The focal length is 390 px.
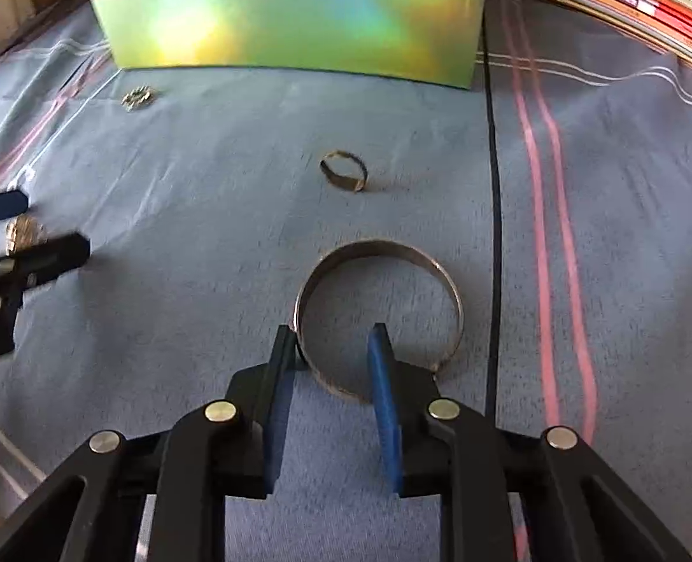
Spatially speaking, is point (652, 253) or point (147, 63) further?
point (147, 63)

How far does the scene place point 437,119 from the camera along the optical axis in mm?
194

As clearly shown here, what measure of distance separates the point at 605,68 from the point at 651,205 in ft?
0.47

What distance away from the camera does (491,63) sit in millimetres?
226

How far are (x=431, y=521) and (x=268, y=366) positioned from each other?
0.229 feet

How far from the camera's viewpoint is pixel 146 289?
5.86 inches

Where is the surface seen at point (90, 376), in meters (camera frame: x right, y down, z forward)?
(-0.100, 0.041, 0.129)

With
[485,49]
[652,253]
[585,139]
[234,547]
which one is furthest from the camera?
[485,49]

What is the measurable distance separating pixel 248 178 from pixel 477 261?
0.364ft

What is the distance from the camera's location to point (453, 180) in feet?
0.56

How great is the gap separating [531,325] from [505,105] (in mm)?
139

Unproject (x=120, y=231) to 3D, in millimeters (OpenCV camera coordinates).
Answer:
(-109, -22, 166)

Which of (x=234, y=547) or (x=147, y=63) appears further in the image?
(x=147, y=63)

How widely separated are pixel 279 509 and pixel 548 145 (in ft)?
0.65

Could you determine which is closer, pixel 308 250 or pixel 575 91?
pixel 308 250

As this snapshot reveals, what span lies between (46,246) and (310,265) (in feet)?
0.38

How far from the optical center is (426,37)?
7.25 inches

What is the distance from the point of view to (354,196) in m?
0.17

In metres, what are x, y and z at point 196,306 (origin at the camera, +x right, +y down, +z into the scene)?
(-0.058, 0.011, 0.145)

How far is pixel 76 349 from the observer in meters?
0.14

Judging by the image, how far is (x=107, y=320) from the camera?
0.465 feet

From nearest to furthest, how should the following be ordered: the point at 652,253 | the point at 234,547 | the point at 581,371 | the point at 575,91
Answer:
the point at 234,547, the point at 581,371, the point at 652,253, the point at 575,91

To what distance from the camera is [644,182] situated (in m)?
0.17
